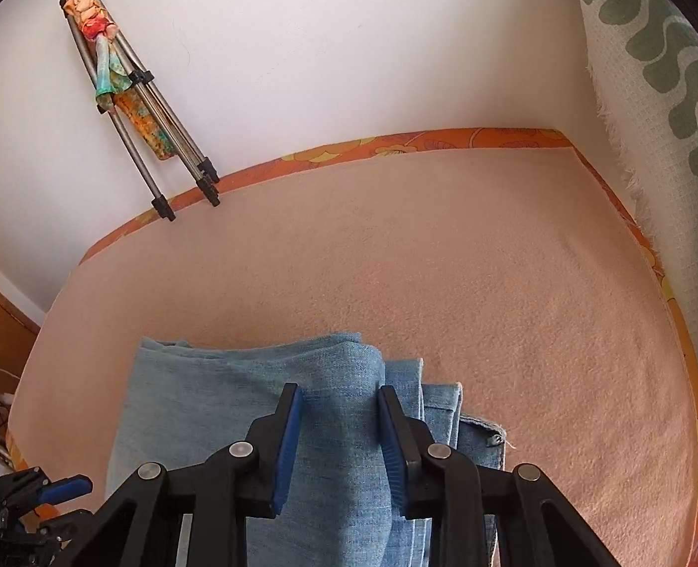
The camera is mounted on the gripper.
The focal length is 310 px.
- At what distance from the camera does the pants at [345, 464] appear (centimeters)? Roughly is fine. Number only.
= 10
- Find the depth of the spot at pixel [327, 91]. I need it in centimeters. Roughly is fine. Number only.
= 38
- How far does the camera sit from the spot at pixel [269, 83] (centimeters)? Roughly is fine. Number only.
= 37
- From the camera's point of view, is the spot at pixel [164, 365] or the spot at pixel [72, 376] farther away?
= spot at pixel [72, 376]
